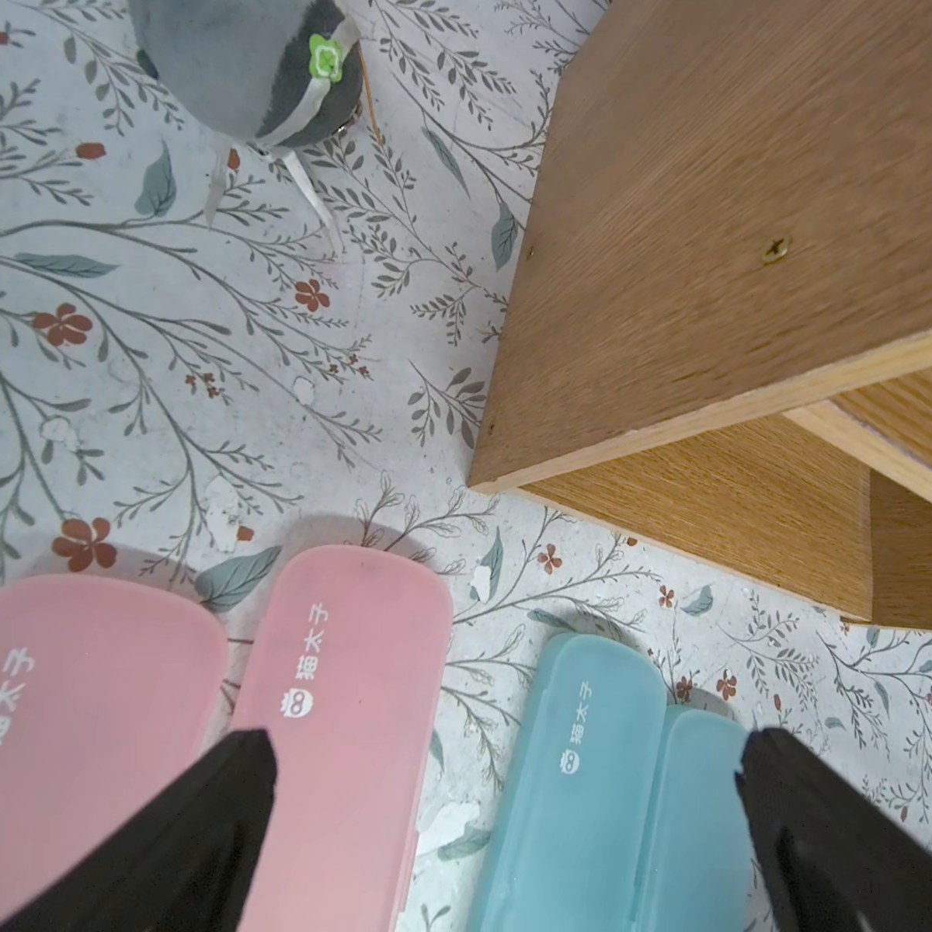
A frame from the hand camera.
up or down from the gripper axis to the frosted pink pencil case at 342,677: down
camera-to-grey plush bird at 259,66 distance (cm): 18.4
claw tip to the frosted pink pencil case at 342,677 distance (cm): 12.4
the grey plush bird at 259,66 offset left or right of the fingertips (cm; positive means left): 9.2
